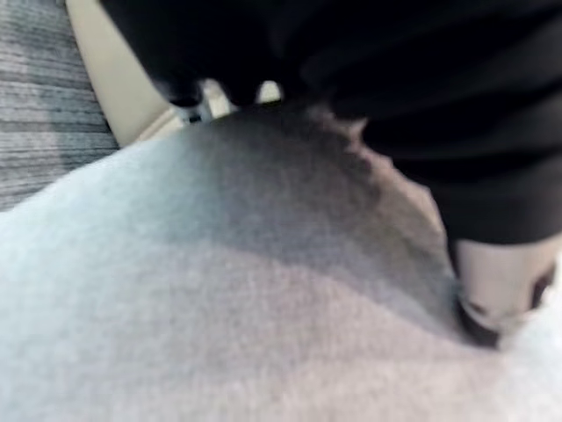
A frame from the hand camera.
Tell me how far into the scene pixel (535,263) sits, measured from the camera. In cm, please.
Close to 6.5 cm.
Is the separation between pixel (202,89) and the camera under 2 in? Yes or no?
no
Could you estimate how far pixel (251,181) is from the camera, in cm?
Around 10.2 cm.
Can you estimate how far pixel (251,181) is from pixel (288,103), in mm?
Straight line: 40 mm.
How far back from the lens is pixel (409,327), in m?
I'd say 0.087 m.
